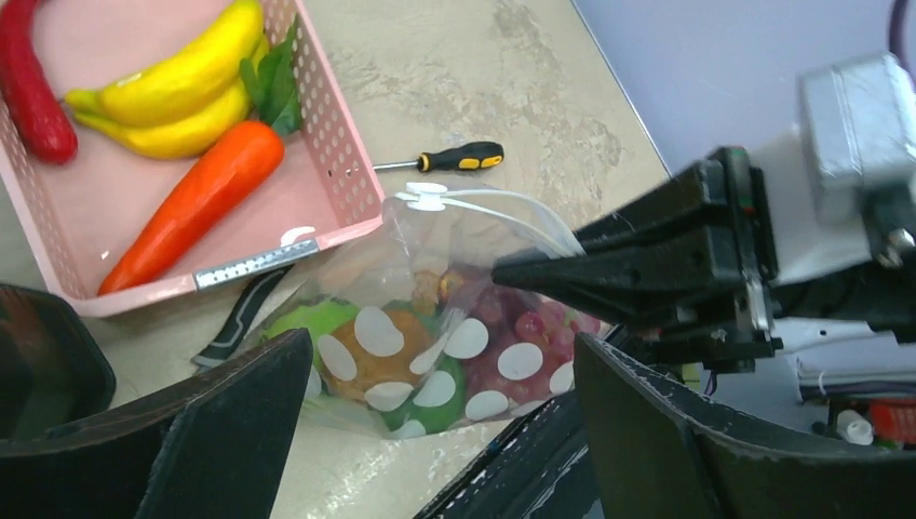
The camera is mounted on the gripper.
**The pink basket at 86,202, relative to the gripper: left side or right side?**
In this image, the pink basket at 86,202 sits on the gripper's left.

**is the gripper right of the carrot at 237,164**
yes

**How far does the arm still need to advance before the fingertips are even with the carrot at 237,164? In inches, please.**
The remaining forward travel before the fingers are even with the carrot at 237,164 is 8.2 in.

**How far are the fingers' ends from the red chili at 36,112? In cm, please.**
The distance from the fingertips to the red chili at 36,112 is 34.5 cm.

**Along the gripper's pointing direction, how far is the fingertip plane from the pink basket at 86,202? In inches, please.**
The forward distance from the fingertips along the gripper's pointing direction to the pink basket at 86,202 is 6.7 in.

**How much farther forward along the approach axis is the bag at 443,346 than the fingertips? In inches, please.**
The fingertips would come level with the bag at 443,346 after a forward move of 2.6 in.

